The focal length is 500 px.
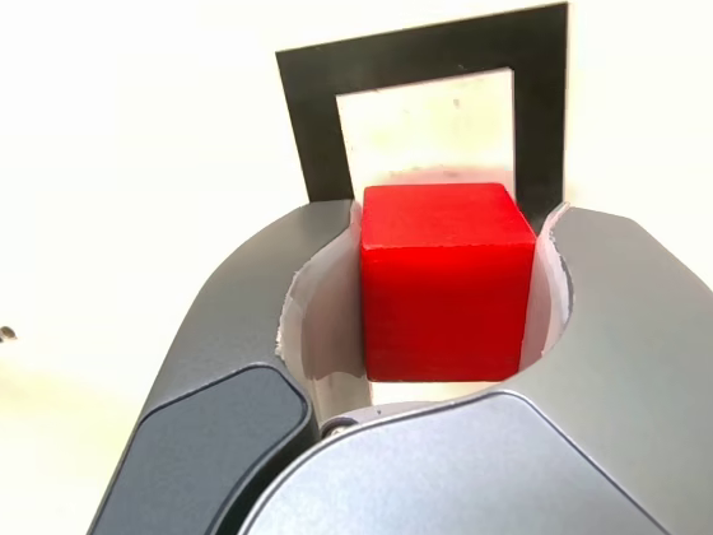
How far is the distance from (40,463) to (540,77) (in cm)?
33.6

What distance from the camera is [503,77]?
0.168 m

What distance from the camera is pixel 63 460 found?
294 mm

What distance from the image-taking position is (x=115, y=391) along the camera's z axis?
26.0 centimetres

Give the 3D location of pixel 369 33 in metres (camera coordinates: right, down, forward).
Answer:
(0.004, -0.078, 0.164)

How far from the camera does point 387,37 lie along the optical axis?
0.538 feet

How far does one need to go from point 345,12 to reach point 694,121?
128 millimetres

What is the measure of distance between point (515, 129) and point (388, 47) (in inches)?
2.11

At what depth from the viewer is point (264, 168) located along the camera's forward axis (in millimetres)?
191

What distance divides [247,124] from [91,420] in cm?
19.6

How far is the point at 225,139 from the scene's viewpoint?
0.186 m

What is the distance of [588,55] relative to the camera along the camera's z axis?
16.3 centimetres

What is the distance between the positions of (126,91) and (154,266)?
75mm

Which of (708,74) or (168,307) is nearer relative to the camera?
(708,74)

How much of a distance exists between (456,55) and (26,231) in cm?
19.0

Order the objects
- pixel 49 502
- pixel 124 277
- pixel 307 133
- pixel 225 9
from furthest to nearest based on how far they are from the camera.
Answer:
pixel 49 502 → pixel 124 277 → pixel 307 133 → pixel 225 9

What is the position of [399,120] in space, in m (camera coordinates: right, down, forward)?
(0.015, -0.053, 0.178)

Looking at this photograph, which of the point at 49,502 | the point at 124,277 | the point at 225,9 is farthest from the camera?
the point at 49,502

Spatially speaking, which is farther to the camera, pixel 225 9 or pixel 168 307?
pixel 168 307

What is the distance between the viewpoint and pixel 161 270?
0.716 feet

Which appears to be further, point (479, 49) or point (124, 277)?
point (124, 277)

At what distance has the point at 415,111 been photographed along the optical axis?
17.6 cm

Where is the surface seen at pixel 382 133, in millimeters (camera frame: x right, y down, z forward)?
(10, -49, 181)
